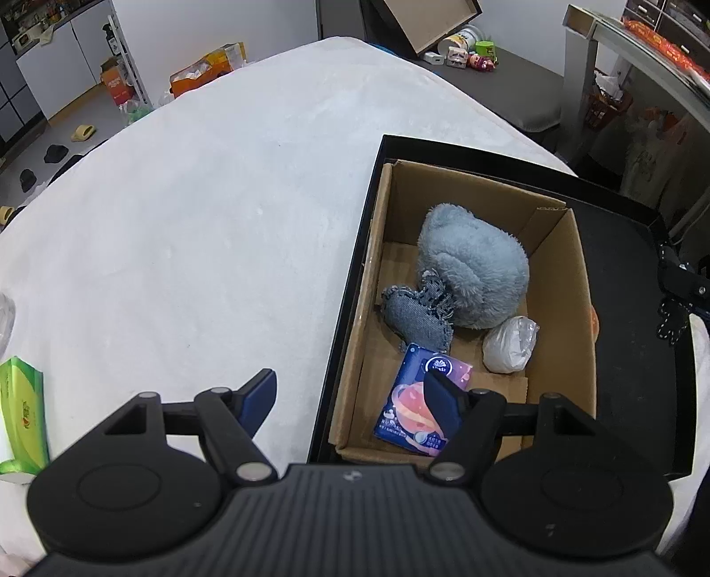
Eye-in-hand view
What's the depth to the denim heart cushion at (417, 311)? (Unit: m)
0.238 m
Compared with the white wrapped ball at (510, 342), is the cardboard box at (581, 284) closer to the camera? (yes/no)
Yes
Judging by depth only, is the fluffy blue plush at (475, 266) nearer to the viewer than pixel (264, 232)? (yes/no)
Yes
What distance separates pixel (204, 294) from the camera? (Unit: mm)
301 mm
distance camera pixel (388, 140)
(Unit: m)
0.353 m
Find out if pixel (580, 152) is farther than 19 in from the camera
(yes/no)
Yes
